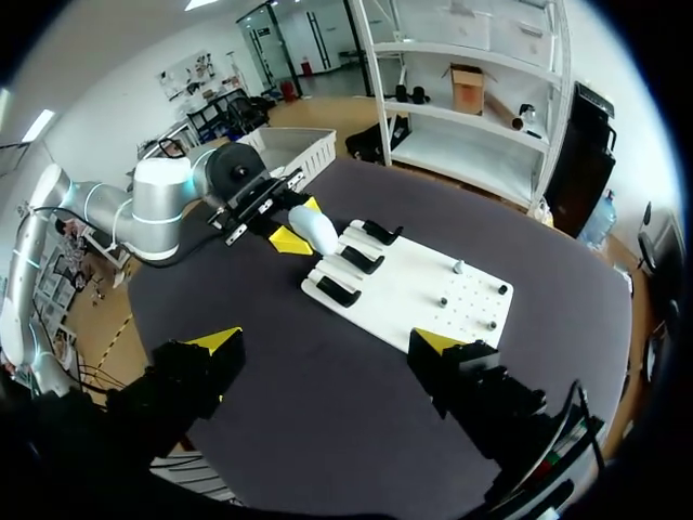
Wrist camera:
Depth ordering question: the spot at pixel (x=500, y=151) in front of the spot at pixel (x=308, y=337) relative to the camera? (Y/N)
N
Depth ordering question: the spot at pixel (x=270, y=388) in front of the spot at pixel (x=442, y=70) relative to the camera? (Y/N)
Y
Depth ordering question: the spot at pixel (x=380, y=284) in front of the spot at pixel (x=364, y=438) relative to the camera? (Y/N)
N
Find the distance between the spot at pixel (x=407, y=263) and the camera. Round it.
33 centimetres
How far is it from the spot at pixel (x=500, y=151) over to the spot at pixel (x=270, y=388)? Round it.
201 centimetres
Let me check the distance from the spot at pixel (x=407, y=263) to the spot at pixel (x=380, y=284). Round it.
5 centimetres
